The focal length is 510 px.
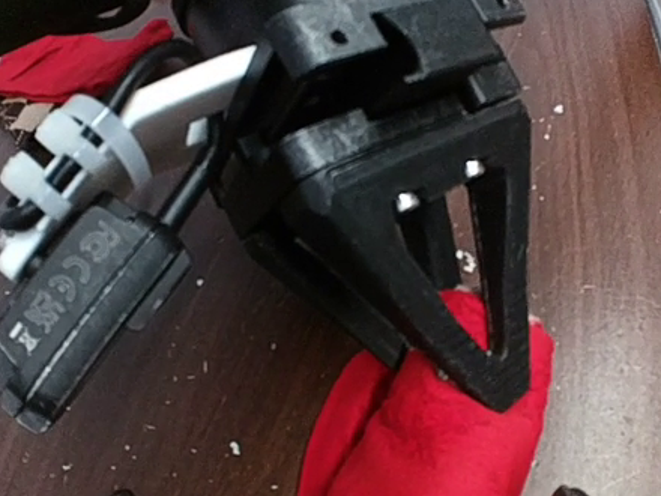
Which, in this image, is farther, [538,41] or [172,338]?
[538,41]

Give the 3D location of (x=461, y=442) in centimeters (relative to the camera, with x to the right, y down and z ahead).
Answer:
(3.1, 4.7, 11.2)

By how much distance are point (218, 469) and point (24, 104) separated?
0.307 metres

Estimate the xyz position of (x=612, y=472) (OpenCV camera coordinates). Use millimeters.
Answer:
(90, 71, 133)

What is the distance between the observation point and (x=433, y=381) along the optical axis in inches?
4.82

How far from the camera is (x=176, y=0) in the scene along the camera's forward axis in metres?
0.127

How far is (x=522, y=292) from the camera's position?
0.124m

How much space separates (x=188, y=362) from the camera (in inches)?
7.14

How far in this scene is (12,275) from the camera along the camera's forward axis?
8.7 cm

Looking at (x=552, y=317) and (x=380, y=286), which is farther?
(x=552, y=317)

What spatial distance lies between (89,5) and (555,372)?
185 mm

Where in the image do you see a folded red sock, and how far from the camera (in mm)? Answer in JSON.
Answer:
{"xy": [418, 490], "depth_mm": 106}

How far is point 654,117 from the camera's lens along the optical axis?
22.5 centimetres

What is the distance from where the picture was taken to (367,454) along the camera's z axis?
12.4cm

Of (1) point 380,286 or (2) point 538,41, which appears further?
(2) point 538,41

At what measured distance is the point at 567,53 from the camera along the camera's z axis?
267mm

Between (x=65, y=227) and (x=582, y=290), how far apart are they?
170 millimetres

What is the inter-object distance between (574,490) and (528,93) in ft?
0.711
